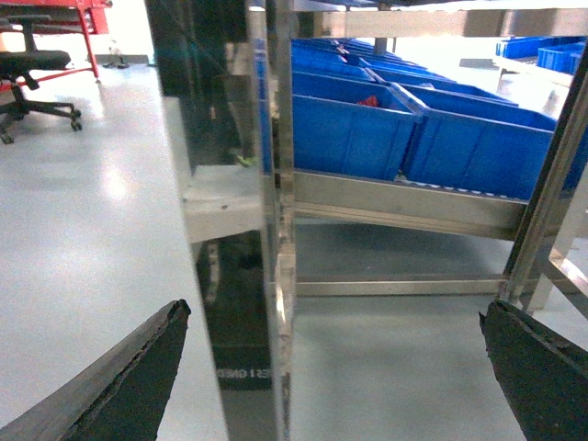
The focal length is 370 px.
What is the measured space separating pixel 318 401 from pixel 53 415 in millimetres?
706

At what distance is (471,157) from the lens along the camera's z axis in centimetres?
85.8

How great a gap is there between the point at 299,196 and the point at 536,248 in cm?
54.1

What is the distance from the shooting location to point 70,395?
0.225 ft

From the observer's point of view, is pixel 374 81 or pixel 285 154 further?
pixel 374 81

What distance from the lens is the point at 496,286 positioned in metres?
0.910

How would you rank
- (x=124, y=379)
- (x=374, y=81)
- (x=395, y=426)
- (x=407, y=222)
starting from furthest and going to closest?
(x=374, y=81) → (x=407, y=222) → (x=395, y=426) → (x=124, y=379)

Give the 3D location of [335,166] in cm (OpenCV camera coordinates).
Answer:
(8.6, -14.6, 85.8)

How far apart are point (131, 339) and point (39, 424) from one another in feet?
0.077

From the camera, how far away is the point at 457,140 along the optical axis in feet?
2.727

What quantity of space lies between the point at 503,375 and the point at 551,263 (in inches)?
32.74

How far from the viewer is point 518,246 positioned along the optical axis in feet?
2.846

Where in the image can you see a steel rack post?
(277, 184)

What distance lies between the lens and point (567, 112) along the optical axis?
0.711m

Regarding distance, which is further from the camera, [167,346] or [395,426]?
[395,426]

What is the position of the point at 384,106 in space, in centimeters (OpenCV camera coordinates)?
(24.4, -35.2, 104.8)

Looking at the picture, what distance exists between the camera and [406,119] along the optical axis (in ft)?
2.620

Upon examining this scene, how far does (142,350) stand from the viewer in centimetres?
8.1
